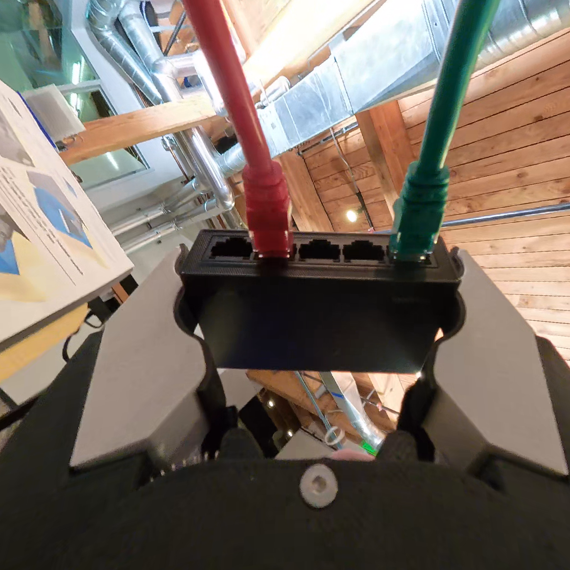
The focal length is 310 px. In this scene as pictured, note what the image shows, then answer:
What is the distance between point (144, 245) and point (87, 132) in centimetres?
214.4

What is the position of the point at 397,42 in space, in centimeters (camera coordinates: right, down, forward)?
(51.8, -110.7, 131.6)

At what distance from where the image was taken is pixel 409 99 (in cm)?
219.4

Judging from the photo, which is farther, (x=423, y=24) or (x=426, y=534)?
(x=423, y=24)

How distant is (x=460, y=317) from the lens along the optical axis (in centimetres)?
8.5

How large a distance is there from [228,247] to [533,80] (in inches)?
95.62

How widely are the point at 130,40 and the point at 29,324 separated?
3.75 m

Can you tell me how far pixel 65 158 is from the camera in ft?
7.24

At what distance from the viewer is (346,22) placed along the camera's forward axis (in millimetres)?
1840

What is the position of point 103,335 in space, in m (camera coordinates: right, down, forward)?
(-0.047, 0.013, 0.088)

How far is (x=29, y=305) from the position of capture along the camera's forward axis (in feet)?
0.96

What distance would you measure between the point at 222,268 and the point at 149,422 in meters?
0.05

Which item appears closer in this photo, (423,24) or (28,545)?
(28,545)

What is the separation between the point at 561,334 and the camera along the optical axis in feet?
7.54

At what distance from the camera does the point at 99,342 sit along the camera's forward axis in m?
0.09

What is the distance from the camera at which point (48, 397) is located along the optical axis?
74mm

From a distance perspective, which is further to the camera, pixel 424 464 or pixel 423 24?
pixel 423 24

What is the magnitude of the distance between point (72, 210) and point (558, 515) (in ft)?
1.61

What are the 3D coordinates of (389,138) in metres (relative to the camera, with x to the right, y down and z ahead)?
(0.799, -1.104, 2.213)

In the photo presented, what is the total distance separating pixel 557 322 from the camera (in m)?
2.27

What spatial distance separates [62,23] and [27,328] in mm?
4853
